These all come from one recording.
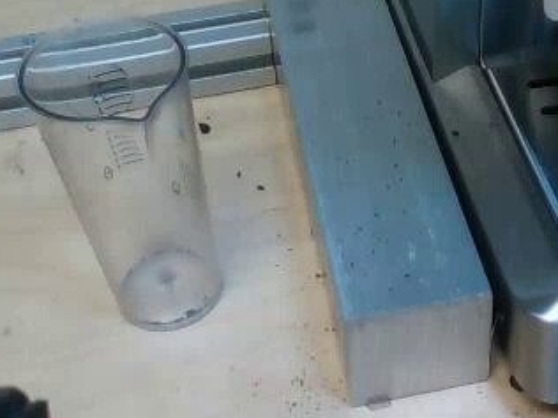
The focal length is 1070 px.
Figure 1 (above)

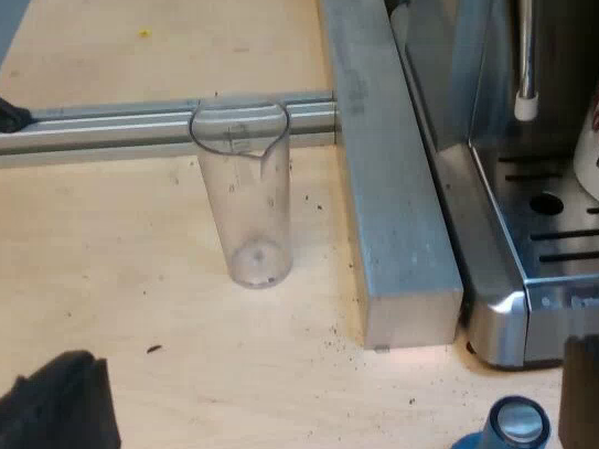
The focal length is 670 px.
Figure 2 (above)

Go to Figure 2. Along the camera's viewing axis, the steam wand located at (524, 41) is thirty-six centimetres out.
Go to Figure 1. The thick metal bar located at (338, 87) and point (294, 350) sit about ten centimetres from each other.
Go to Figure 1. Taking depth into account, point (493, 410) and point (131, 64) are seventeen centimetres apart.
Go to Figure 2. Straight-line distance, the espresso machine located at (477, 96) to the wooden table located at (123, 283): twenty-four centimetres.
